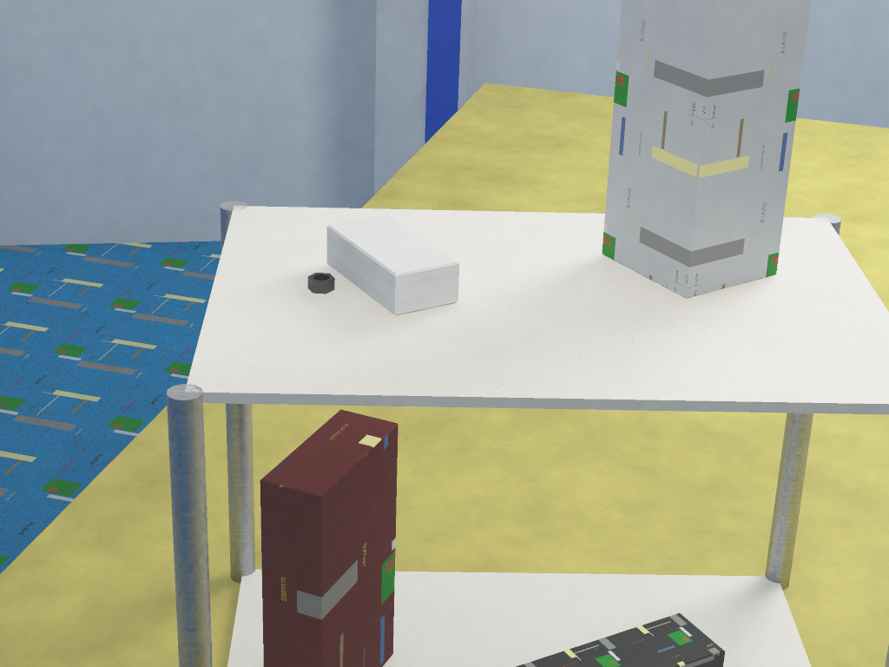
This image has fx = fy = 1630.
1. How far away does the block @ (x=392, y=265) sit from the point where this was shot?
It's 852 mm away.
2. Tell me the distance from the camera to the point at (x=515, y=663).
Roughly 1015 mm.
3. Do you think the point at (x=594, y=624) or the box @ (x=331, y=547) is closer to the camera?
Looks like the box @ (x=331, y=547).
4. What is the depth value of the nut @ (x=321, y=283)?
872 mm from the camera.
5. Depth to the point at (x=875, y=544), please.
Close to 1166 mm.
6. From the camera's point of view, which is nearer: the point at (x=438, y=90) or the point at (x=339, y=629)?
The closer one is the point at (x=339, y=629).
7. distance camera the point at (x=363, y=624)
That's 964 mm.
